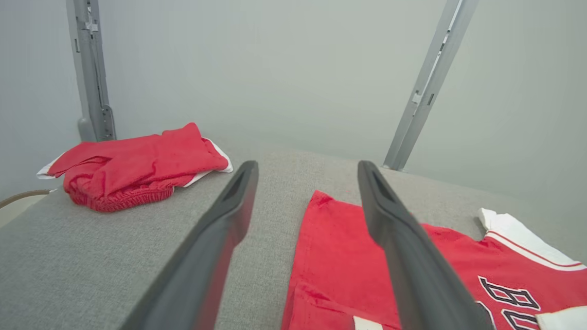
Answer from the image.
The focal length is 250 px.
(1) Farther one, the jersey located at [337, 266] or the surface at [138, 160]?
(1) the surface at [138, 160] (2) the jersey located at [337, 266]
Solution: 1
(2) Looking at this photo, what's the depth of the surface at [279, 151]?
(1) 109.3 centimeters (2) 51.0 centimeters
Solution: 2
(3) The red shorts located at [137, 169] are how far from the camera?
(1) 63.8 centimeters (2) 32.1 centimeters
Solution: 2
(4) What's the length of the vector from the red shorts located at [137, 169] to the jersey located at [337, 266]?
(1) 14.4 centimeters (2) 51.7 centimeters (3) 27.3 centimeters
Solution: 3
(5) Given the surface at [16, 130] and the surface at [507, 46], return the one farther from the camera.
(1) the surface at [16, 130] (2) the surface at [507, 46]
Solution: 2
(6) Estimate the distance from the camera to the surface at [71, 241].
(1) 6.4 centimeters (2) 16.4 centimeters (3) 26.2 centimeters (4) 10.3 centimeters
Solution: 3
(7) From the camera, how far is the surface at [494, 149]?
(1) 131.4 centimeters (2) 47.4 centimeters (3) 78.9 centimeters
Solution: 3
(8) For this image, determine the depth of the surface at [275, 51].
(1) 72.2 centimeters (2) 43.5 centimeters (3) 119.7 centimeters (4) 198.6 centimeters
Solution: 1
